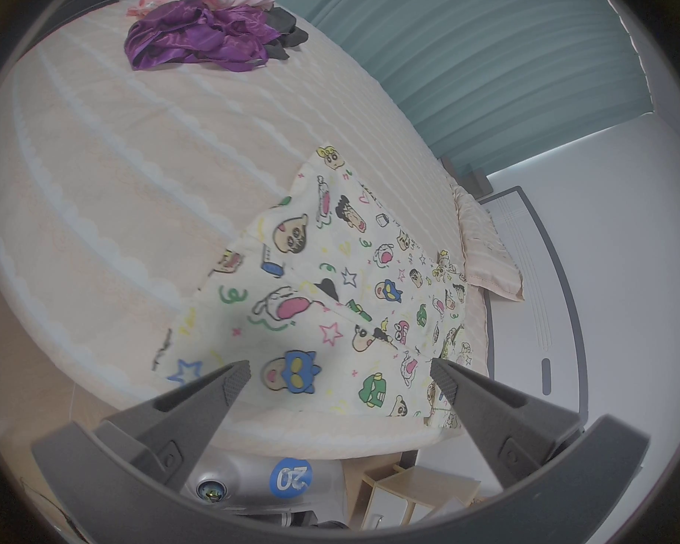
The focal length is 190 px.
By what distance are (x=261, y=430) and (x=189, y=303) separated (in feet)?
0.412

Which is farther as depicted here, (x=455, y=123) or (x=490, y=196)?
(x=490, y=196)

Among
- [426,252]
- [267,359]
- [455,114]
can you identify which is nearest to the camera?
[267,359]

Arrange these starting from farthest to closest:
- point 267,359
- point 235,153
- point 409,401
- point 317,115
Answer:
point 317,115
point 409,401
point 235,153
point 267,359

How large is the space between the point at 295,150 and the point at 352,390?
1.033ft

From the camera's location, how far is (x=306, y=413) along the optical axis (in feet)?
0.520

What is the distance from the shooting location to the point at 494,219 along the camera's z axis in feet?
3.539

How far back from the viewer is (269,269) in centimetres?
16.5

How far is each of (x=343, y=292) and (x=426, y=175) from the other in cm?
71.2

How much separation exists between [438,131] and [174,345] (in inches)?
69.86

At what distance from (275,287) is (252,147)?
0.172m

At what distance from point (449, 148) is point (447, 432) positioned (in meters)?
1.803

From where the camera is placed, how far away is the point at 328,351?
18.3cm

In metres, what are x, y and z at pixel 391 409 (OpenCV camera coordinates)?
(0.071, 0.190, 0.226)

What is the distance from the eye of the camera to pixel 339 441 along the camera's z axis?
0.582 ft

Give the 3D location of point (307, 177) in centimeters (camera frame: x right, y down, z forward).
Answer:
(-4.1, -11.8, 22.2)

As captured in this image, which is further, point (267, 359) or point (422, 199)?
point (422, 199)

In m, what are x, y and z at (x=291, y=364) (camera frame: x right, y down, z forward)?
(-0.042, 0.081, 0.154)

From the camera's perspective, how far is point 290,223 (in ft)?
0.613

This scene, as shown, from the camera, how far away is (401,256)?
0.347 m

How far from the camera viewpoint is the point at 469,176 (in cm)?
135.7

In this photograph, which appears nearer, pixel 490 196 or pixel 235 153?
pixel 235 153

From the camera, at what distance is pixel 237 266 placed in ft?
0.476
